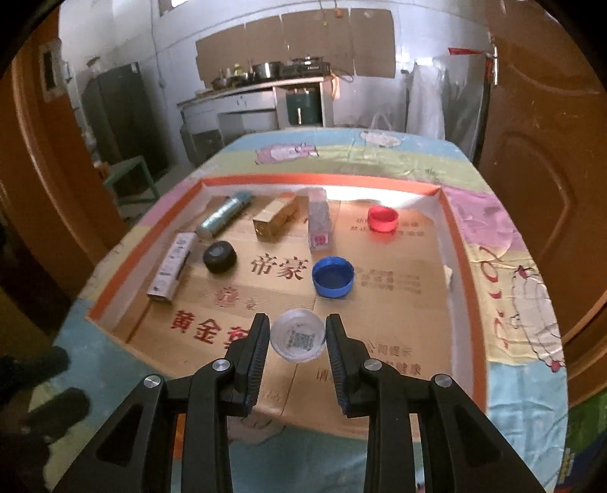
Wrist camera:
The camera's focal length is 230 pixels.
How far does the camera sit from point column 395, row 200?
[1] 9.2 in [2] 4.8 in [3] 17.7 in [4] 2.5 in
=> 1
Along the viewing direction, how far away is point column 301, row 339?
[1] 28.4 in [2] 15.7 in [3] 8.6 in [4] 4.8 in
=> 4
the depth at point column 140, row 159?
[1] 46.0 in [2] 76.5 in
=> 1
Work out how far point column 279, row 370 is from the camera's viewpoint.
[1] 5.4 in [2] 3.0 in
=> 1
